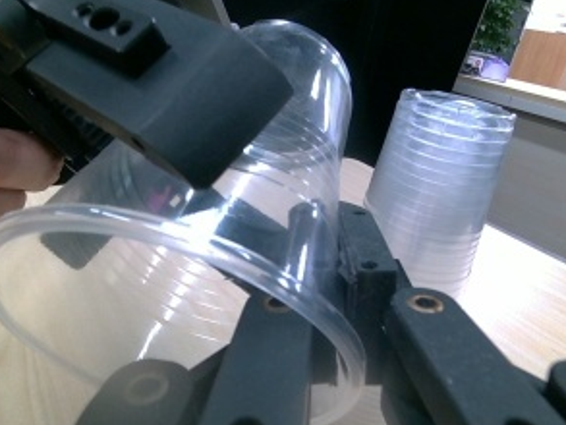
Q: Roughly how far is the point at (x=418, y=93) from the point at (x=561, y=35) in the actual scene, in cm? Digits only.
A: 211.0
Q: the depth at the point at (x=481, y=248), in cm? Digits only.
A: 47.5
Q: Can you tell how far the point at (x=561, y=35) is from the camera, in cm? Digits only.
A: 179.7
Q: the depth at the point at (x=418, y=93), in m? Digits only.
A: 0.185
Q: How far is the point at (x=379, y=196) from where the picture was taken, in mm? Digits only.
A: 192
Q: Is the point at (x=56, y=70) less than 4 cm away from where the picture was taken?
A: no
